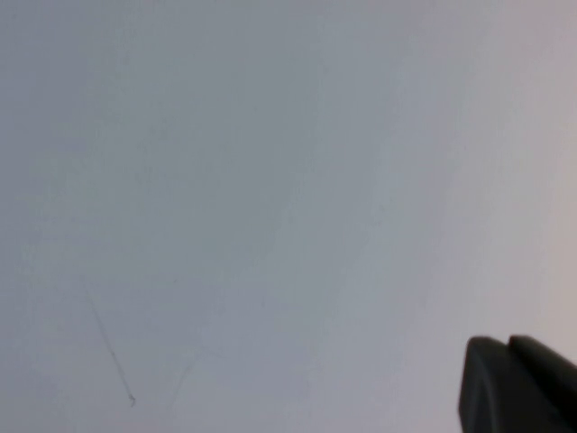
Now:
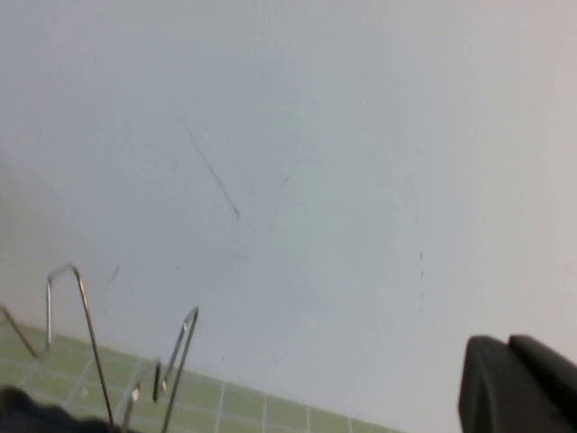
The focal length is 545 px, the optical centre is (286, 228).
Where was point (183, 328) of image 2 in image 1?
out of view
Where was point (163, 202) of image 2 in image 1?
[60, 380]
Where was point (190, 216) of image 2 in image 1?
[86, 397]
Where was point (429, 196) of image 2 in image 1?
[325, 387]
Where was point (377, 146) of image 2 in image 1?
[278, 336]
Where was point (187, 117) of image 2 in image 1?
[100, 296]
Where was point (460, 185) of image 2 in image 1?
[352, 378]
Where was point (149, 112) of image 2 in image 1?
[62, 289]
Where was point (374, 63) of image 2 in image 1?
[279, 263]
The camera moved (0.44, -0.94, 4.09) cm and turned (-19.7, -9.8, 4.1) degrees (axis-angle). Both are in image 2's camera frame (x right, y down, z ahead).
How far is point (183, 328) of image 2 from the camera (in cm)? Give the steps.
Same point in image 1: out of view, so can't triangulate
Estimated depth ≈ 61.1 cm
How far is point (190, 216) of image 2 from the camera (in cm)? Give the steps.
Same point in image 1: (86, 397)
Lens distortion: small
With the camera's turn undone = (86, 397) rotated by (19.7, 9.8, -4.1) degrees = (199, 211)
Disparity in x = 199 - 190 = 9 px, too small to triangulate
Estimated depth ≈ 57.2 cm
